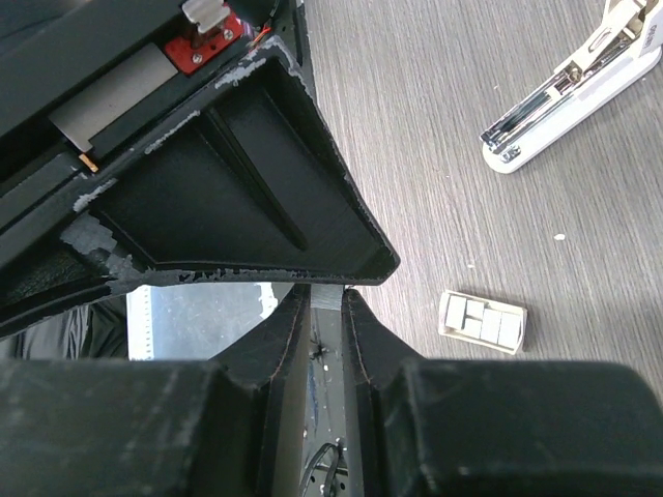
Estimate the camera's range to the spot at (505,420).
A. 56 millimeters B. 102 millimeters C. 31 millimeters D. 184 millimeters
C
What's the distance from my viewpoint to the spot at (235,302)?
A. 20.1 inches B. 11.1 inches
A
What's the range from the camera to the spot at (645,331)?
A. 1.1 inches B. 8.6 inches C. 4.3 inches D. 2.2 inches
B
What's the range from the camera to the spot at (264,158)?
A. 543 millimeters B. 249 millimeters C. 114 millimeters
C
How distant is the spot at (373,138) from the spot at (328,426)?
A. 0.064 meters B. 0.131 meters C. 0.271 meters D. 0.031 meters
C
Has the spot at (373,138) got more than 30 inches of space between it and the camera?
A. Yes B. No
B
